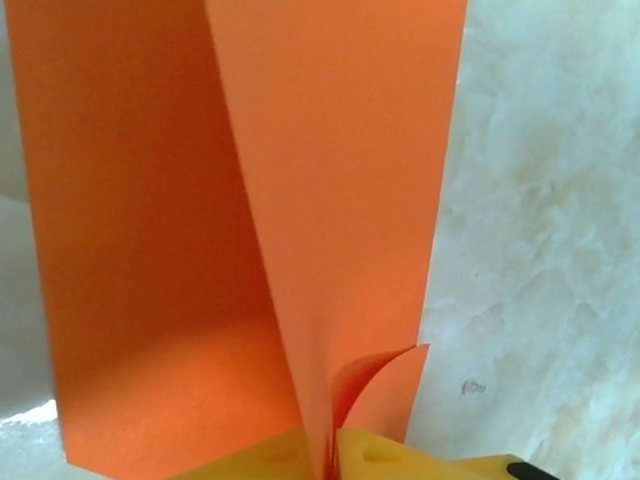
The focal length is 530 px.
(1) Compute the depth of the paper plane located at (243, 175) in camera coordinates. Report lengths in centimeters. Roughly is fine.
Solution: Estimated at 11 cm.
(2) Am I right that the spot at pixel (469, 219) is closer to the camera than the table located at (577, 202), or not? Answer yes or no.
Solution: Yes.
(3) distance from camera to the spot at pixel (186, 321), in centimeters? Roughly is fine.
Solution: Around 11 cm.
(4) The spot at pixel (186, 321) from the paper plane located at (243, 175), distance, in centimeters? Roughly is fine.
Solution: It's about 3 cm.
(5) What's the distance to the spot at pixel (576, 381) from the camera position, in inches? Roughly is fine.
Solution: Approximately 9 in.
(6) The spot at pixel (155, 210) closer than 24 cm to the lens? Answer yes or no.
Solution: Yes.
